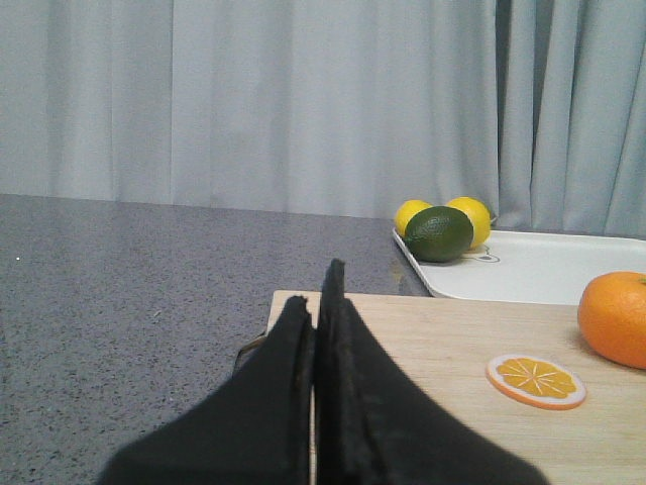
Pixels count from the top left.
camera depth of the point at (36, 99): 733 mm
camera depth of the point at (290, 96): 753 mm
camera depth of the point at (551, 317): 419 mm
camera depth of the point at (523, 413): 282 mm
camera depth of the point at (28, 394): 291 mm
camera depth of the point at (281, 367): 85 mm
